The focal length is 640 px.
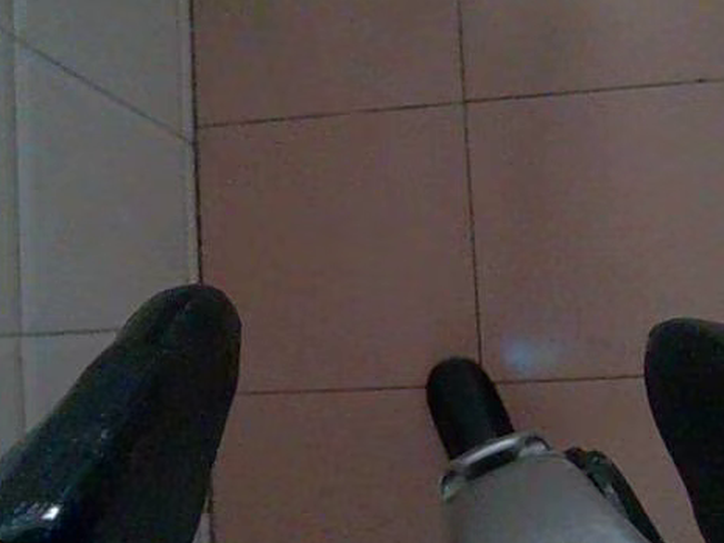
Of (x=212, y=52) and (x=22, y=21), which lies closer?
(x=22, y=21)

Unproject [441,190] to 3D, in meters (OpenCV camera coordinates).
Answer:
(0.083, -0.084, 0.664)

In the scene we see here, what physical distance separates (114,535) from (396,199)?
62.1cm

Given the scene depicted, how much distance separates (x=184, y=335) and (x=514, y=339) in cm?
59.0

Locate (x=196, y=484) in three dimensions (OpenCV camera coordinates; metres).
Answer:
(-0.022, 0.028, 0.084)

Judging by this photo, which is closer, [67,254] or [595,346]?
[67,254]

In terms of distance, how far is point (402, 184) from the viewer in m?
0.672

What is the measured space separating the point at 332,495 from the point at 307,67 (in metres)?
0.458

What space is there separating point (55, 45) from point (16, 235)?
151mm

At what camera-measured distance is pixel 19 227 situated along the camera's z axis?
1.409ft

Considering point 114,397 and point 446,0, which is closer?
point 114,397

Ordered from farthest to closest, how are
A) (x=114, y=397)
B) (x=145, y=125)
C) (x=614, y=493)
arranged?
(x=145, y=125), (x=614, y=493), (x=114, y=397)

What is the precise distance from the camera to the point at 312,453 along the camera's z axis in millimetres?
668

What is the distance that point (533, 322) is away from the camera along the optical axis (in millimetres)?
638

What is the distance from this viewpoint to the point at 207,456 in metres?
0.089

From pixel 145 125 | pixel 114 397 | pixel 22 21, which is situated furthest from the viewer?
pixel 145 125

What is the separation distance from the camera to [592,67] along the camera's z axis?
64.3 cm

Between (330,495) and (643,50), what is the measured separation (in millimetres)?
562

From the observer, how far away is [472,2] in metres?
0.671

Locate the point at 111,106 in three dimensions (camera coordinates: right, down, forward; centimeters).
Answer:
(-21.1, -13.9, 55.2)

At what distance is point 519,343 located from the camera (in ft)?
2.100

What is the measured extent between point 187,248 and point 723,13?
59.7cm

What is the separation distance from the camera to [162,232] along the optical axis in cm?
62.7
